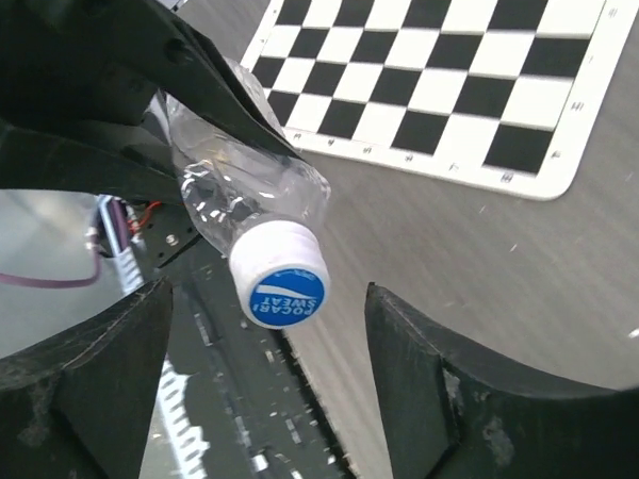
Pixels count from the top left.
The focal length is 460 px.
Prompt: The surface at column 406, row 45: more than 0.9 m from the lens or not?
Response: No

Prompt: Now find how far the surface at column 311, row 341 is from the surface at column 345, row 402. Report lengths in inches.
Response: 2.1 in

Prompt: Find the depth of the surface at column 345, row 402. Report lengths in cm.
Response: 33.2 cm

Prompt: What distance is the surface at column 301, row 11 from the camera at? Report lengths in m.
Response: 0.476 m

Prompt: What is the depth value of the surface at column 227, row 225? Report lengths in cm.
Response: 16.2 cm

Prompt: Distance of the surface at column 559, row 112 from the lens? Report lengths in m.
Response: 0.332 m

